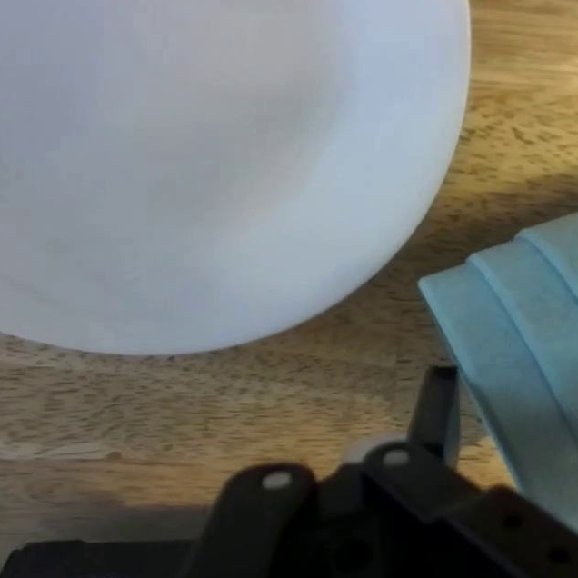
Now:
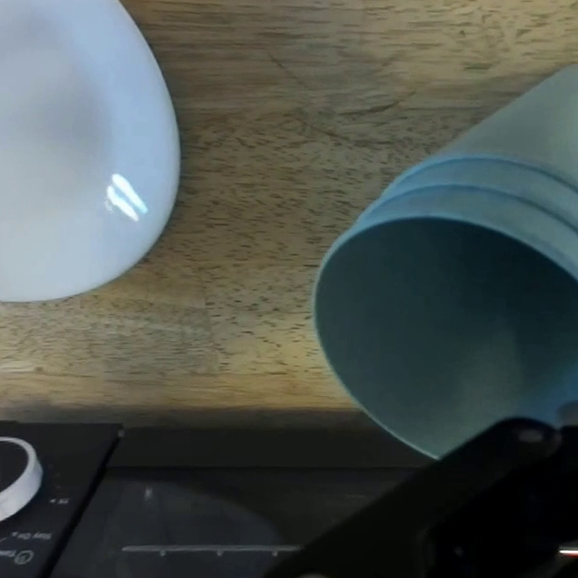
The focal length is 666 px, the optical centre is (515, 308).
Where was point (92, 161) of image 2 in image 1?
[300, 143]
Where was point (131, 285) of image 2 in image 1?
[295, 334]
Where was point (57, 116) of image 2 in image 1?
[263, 69]
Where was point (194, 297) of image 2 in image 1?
[384, 353]
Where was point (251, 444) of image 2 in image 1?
hidden
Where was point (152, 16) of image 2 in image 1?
out of view
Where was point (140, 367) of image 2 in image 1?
[274, 451]
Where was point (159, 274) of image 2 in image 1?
[342, 317]
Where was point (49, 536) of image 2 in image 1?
out of view
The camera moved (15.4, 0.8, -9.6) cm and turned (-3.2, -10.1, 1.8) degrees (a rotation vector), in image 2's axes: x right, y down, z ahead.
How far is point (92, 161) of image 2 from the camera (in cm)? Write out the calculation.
Same point in image 1: (300, 143)
Lens distortion: small
Corrected for the turn = (300, 143) rotated by (3.2, 10.1, -1.8) degrees = (416, 115)
Disparity in x = 416 - 92 = 324 px
Pixels from centre = 416 - 515 = -99 px
Depth = (focal length × move right - pixels from centre × move ahead) / disparity = (666 × 15.4 - (-99) × (-9.6)) / 324 = (10256.4 - 950.4) / 324 = 9306 / 324 = 28.7 cm
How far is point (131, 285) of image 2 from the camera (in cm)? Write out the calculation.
Same point in image 1: (295, 334)
Lens distortion: small
Corrected for the turn = (295, 334) rotated by (3.2, 10.1, -1.8) degrees = (420, 301)
Disparity in x = 420 - 131 = 289 px
Pixels from centre = 420 - 515 = -95 px
Depth = (focal length × move right - pixels from centre × move ahead) / disparity = (666 × 15.4 - (-95) × (-9.6)) / 289 = (10256.4 - 912) / 289 = 9344.4 / 289 = 32.3 cm
